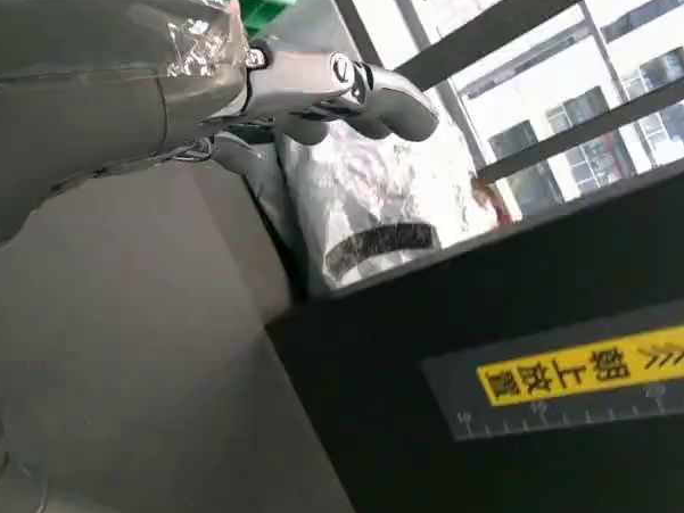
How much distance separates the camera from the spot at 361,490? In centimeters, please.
28.7 cm
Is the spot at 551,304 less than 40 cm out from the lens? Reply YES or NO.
YES
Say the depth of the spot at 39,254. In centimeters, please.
19.5 cm
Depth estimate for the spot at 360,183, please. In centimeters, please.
34.7 cm
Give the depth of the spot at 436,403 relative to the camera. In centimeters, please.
24.8 cm
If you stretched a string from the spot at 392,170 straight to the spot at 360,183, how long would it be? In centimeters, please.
3.3 cm
